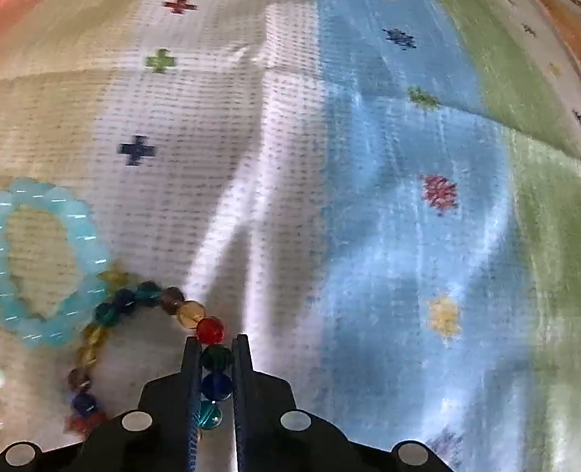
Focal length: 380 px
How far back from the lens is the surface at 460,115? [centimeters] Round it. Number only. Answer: 20
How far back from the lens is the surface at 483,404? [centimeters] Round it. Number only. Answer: 14
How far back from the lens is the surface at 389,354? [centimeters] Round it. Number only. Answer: 14
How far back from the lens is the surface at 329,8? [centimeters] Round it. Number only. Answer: 22
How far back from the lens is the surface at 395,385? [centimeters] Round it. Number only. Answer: 14
